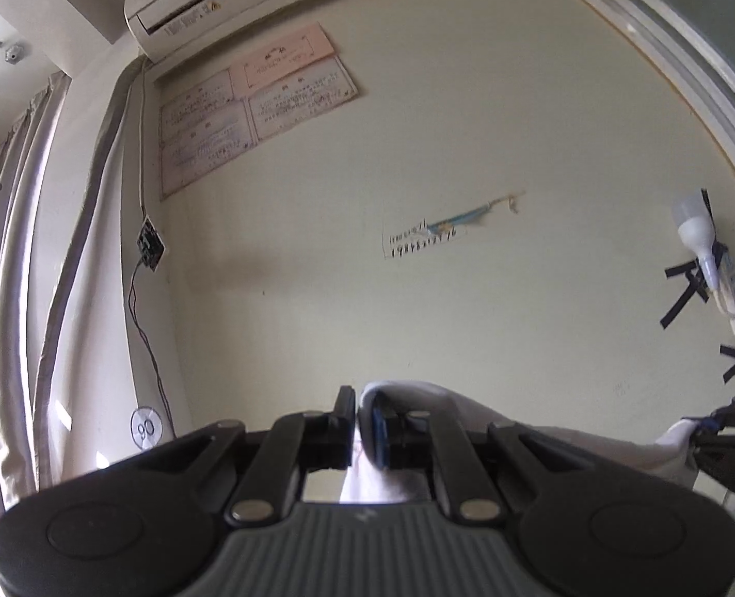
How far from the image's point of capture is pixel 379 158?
2.434 feet

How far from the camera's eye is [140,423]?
0.554 m

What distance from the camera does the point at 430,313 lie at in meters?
0.642

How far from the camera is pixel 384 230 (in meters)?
0.696

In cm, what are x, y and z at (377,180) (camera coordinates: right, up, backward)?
(2.0, 22.7, -72.9)

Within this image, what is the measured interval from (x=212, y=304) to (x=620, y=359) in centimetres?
76.9

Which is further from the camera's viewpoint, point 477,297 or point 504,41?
point 504,41

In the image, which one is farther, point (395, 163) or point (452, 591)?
point (395, 163)

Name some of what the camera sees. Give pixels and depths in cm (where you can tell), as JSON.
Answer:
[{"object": "cream painted wall", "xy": [408, 157], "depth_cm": 73.0}, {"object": "bulb lamp", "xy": [713, 270]}]

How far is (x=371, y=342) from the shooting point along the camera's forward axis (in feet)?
2.132

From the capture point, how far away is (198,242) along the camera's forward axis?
786mm

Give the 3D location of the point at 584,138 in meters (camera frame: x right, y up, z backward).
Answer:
(0.445, 0.330, -0.662)

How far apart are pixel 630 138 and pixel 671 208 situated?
0.174 m

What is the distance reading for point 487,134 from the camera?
27.86 inches

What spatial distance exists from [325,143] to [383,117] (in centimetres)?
13.6

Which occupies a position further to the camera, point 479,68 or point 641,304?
point 479,68

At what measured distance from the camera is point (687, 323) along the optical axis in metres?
0.536

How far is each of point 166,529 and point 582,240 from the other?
719mm
